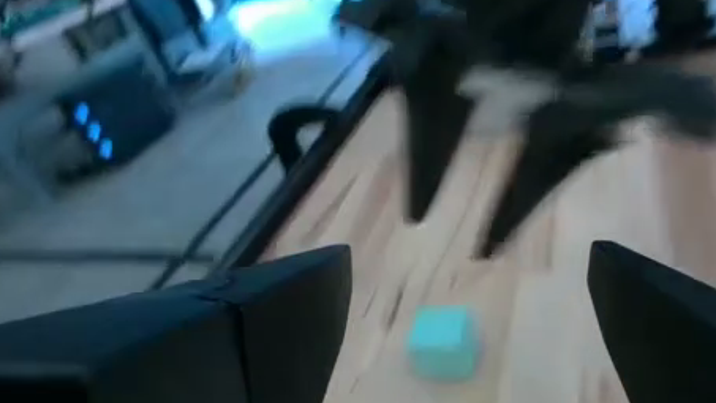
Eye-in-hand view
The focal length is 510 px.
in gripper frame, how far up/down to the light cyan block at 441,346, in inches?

down 4.9 in

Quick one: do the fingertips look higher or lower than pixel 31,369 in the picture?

higher

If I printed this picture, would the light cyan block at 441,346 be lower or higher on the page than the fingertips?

lower

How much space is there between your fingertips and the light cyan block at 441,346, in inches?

7.2 in

